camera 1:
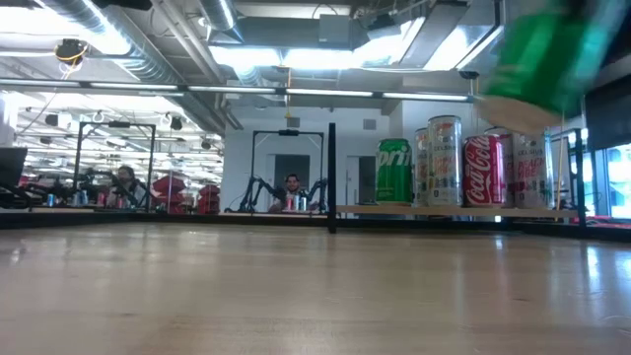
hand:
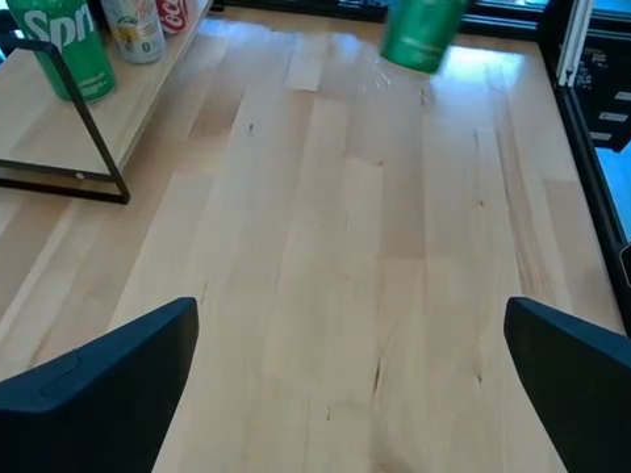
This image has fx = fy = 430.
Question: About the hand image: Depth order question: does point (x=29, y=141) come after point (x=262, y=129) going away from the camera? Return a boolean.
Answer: false

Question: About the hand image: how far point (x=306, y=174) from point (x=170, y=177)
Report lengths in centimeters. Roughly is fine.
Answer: about 15 centimeters

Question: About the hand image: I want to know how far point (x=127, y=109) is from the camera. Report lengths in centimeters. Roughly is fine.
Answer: about 46 centimeters

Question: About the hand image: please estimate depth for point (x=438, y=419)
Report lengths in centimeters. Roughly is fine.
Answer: about 35 centimeters

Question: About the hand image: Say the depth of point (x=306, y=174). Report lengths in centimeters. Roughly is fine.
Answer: about 49 centimeters

